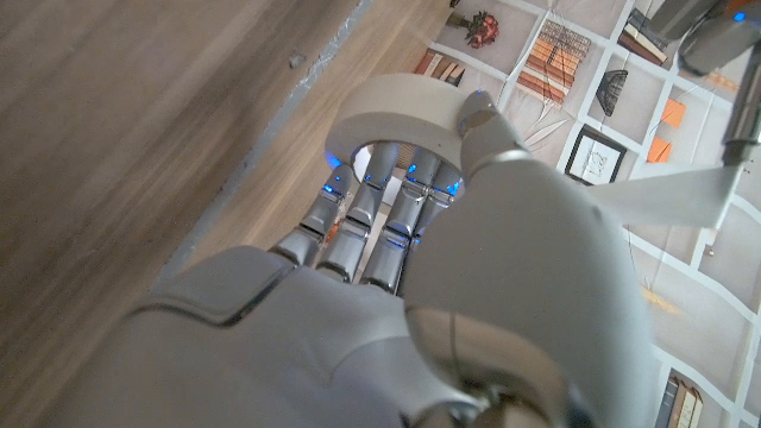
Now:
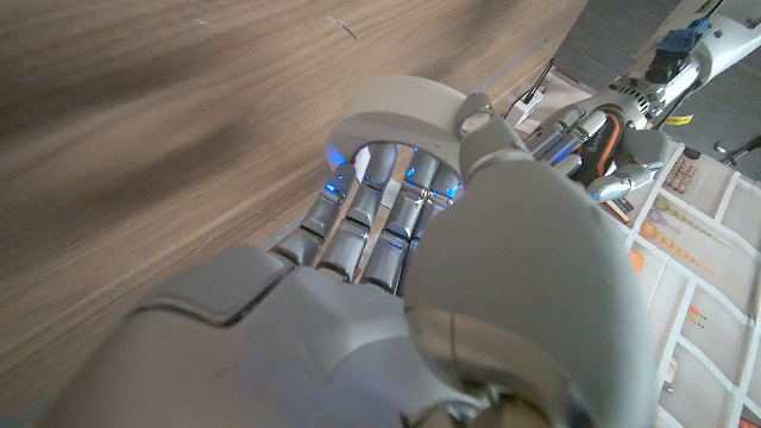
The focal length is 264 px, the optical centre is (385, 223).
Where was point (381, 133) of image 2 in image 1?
moved
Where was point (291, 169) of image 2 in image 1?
[103, 145]
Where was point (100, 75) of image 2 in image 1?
out of view
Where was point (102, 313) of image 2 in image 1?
out of view
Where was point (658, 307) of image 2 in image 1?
[700, 163]
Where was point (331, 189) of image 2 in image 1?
moved
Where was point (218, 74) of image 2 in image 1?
out of view
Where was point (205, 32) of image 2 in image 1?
out of view
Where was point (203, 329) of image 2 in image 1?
on the gripper
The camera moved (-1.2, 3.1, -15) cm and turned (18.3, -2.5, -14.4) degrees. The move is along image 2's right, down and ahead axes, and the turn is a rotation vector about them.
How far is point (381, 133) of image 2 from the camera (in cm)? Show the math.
Match in image 1: it moved, so can't triangulate
Depth by eye ≈ 13.5 cm
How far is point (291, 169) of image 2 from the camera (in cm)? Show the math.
Match in image 1: (103, 145)
Lens distortion: small
Without the rotation = (103, 145) rotated by (-18.3, 2.5, 14.4) degrees = (161, 174)
Shift in x = 161 - 291 = -130 px
Pixels from centre = 161 - 385 = -224 px
Depth = (focal length × move right - pixels from centre × move ahead) / shift = (264 × (-1.2) - (-224) × (-15)) / (-130) = (-316.8 - 3360) / (-130) = -3676.8 / (-130) = 28.3 cm
